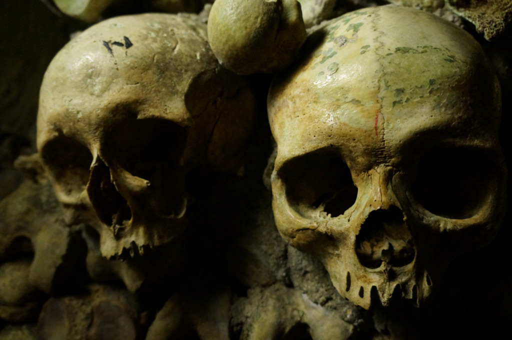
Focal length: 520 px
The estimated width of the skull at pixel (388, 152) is 14cm.
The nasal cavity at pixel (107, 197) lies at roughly 28cm from the camera.
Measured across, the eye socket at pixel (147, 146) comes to 4cm.
